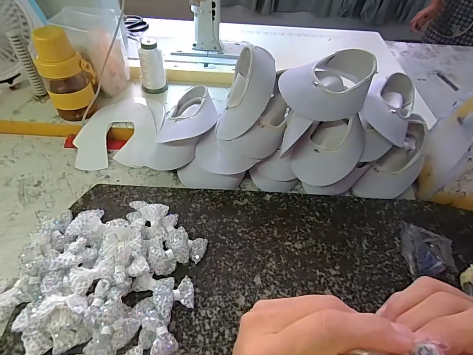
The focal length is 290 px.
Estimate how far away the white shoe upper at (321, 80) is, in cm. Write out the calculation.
Opposite edges: (281, 96), (376, 60)
Physical span: about 15.8 cm
Span in the image = sqrt((376 - 281)^2 + (96 - 60)^2) = 102 px
Depth = focal length * physical span / span in the image = 290 * 15.8 / 102 = 44.9 cm
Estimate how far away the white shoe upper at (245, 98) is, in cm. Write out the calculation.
Opposite edges: (258, 46), (229, 140)
Physical span: about 16.3 cm
Span in the image = sqrt((258 - 229)^2 + (140 - 46)^2) = 98 px
Depth = focal length * physical span / span in the image = 290 * 16.3 / 98 = 48.2 cm
